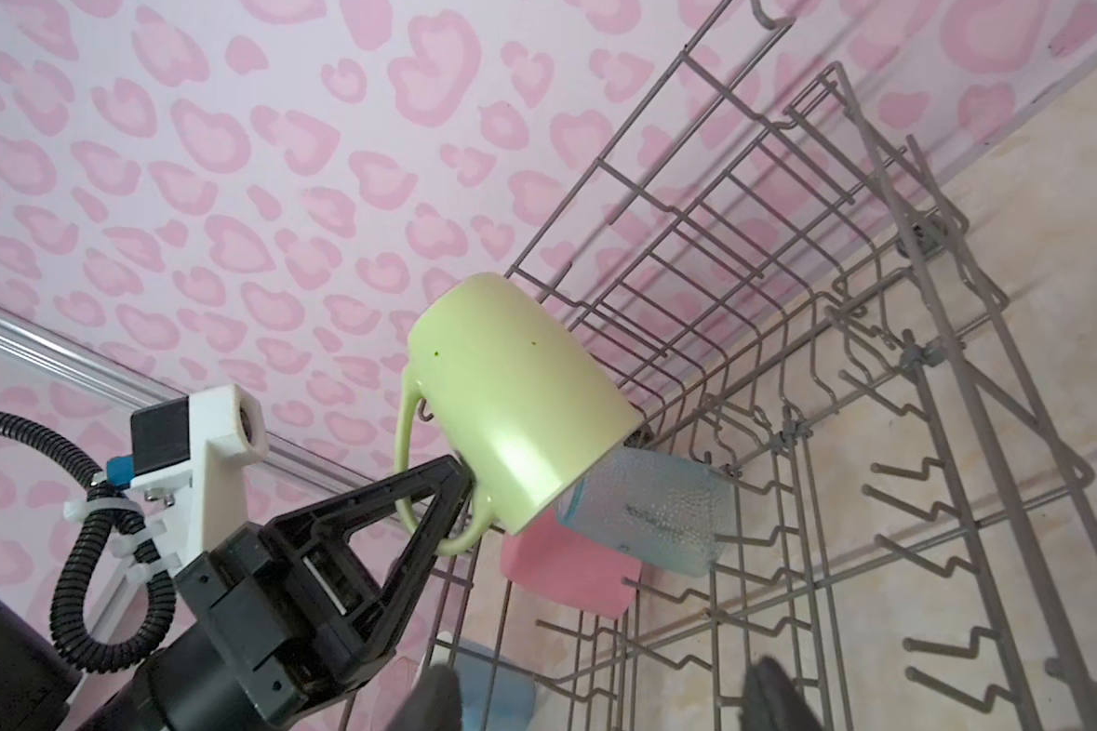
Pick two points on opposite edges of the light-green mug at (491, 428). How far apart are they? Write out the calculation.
Physical size ≈ 9.9 cm
Opposite edges: (409, 335), (554, 499)
Size in pixels = √((554 - 409)² + (499 - 335)²) = 219 px
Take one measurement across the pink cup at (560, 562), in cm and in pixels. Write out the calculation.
Physical size ≈ 10.7 cm
Opposite edges: (516, 535), (629, 604)
Size in pixels = √((629 - 516)² + (604 - 535)²) = 132 px
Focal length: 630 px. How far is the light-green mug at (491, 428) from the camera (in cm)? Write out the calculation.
Depth = focal length × physical size / size in pixels = 630 × 9.9 / 219 = 28.5 cm
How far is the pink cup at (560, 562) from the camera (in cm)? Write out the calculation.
Depth = focal length × physical size / size in pixels = 630 × 10.7 / 132 = 51.1 cm
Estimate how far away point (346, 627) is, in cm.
24.2
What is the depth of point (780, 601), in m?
0.40
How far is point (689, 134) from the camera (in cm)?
53.0
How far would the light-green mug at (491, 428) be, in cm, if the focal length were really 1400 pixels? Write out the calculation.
Depth = focal length × physical size / size in pixels = 1400 × 9.9 / 219 = 63.3 cm
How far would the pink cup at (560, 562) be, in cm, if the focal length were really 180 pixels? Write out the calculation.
Depth = focal length × physical size / size in pixels = 180 × 10.7 / 132 = 14.6 cm
